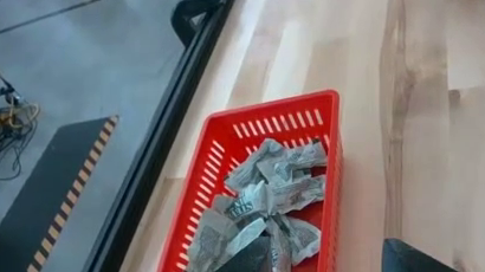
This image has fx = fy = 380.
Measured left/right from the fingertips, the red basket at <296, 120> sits 0.3 inches left.
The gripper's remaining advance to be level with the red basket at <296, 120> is 7.8 inches.
